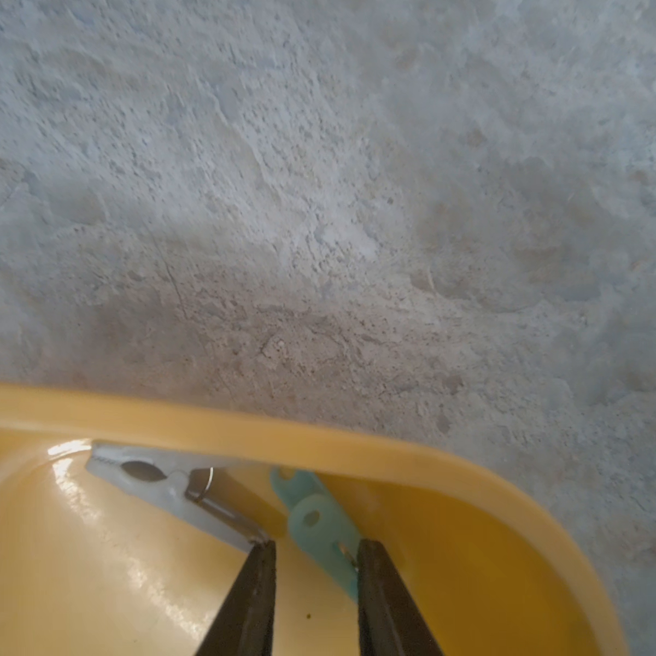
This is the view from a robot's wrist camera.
left or right the grey plastic A-shaped clothespin @ <163, 476> = left
